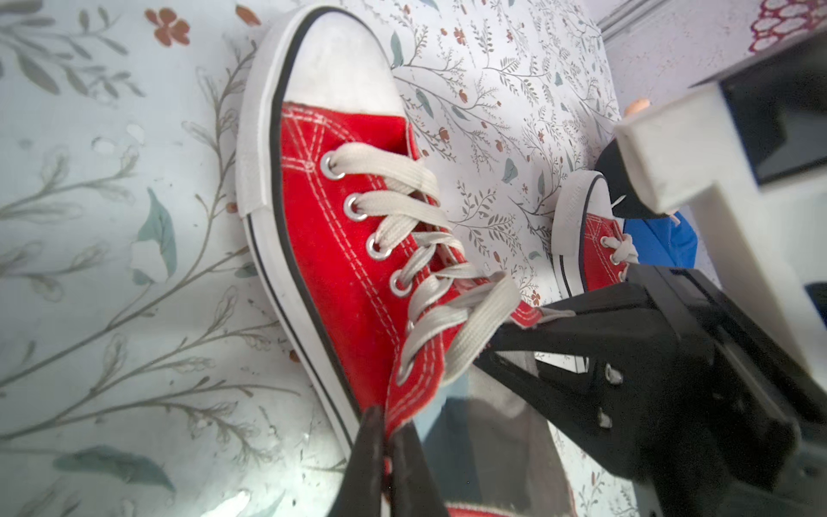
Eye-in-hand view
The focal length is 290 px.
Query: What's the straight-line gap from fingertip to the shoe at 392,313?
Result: 38mm
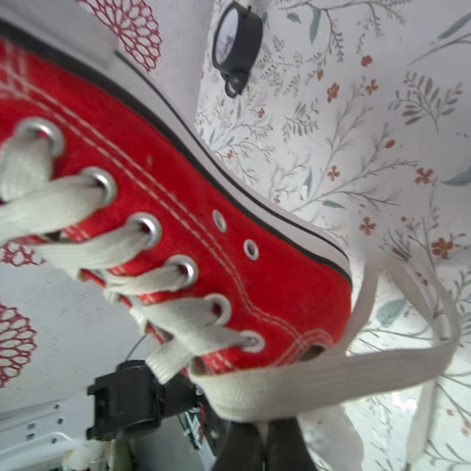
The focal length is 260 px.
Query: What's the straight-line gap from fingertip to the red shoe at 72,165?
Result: 87mm
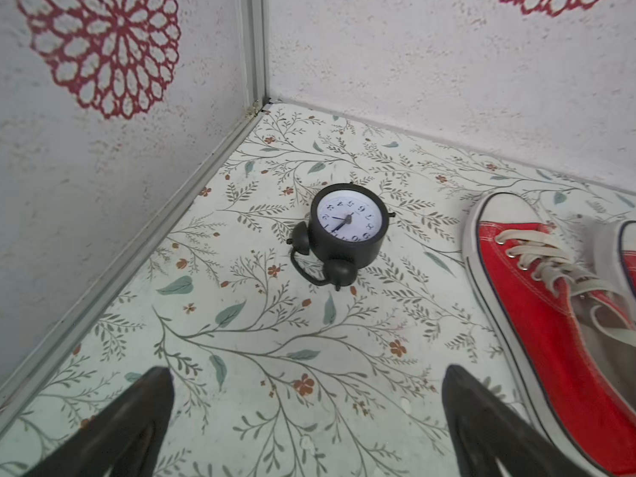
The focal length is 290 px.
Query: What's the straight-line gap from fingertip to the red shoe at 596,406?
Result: 229mm
